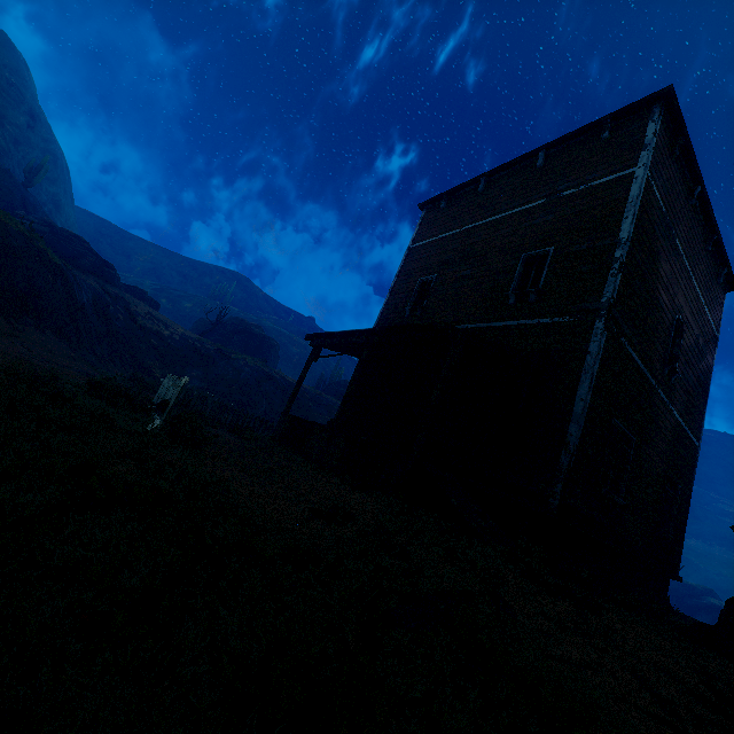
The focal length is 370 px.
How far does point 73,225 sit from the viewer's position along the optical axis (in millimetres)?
59844

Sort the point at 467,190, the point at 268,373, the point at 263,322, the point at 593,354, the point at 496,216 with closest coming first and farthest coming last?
the point at 593,354
the point at 496,216
the point at 467,190
the point at 268,373
the point at 263,322

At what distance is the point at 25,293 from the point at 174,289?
60194 millimetres

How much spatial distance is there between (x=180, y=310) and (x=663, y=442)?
6765cm

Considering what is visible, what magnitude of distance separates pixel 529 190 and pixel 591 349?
613cm

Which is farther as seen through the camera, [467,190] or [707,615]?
[707,615]

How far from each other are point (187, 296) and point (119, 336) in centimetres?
4749

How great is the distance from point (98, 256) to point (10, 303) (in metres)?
20.2

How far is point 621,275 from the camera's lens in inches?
309

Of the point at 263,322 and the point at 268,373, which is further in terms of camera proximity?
the point at 263,322

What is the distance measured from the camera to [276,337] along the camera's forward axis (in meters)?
64.7

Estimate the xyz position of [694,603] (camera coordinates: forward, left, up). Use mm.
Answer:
(42094, -37556, -27164)

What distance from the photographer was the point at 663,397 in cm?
961

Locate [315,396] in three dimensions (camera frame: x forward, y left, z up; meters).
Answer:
(33.41, 4.65, -2.66)

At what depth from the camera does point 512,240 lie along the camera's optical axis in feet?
34.6

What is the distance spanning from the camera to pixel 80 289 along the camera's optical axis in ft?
66.5

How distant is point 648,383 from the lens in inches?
352

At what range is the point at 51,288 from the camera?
54.3 ft

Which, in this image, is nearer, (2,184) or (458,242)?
(458,242)

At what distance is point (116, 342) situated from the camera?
23.2 metres

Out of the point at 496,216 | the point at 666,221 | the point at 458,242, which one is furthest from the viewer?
the point at 458,242

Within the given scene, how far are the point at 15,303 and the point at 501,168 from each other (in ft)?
60.5

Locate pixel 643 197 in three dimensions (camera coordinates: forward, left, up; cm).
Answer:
(848, -640, 391)
